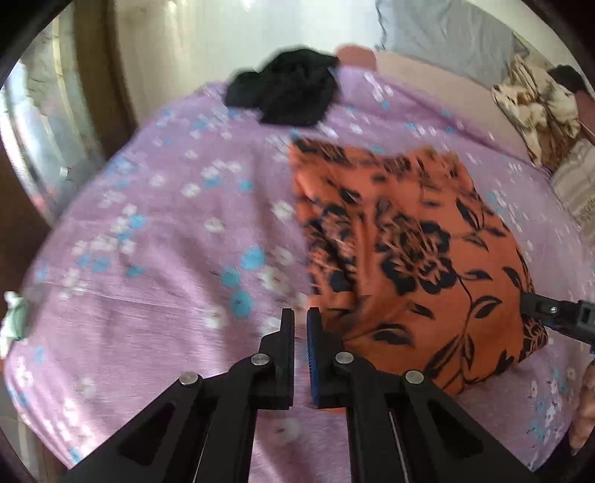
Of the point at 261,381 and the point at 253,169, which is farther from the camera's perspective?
the point at 253,169

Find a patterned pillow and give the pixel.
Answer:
[579,182]

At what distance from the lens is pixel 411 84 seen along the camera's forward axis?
39.7 cm

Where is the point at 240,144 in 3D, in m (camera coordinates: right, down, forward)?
(-0.092, -0.181, 0.333)

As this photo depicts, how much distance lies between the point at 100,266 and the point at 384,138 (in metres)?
0.477

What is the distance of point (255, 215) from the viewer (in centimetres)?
22.1

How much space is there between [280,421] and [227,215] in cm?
19.0

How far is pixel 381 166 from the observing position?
0.207 meters

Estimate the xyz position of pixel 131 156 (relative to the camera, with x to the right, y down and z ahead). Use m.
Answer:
(-0.339, -0.202, 0.344)

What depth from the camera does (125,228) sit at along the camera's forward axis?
212mm

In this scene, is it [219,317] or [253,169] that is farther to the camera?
[253,169]

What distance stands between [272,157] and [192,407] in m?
0.309

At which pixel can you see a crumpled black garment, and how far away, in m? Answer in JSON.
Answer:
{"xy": [286, 88], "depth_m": 0.378}

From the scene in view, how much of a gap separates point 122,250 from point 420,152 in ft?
1.178

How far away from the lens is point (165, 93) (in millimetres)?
685

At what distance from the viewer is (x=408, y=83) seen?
39.7 centimetres

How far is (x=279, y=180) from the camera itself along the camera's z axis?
262mm

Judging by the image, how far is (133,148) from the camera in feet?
1.208

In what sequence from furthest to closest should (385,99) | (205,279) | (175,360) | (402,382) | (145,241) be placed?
(385,99) → (145,241) → (205,279) → (175,360) → (402,382)
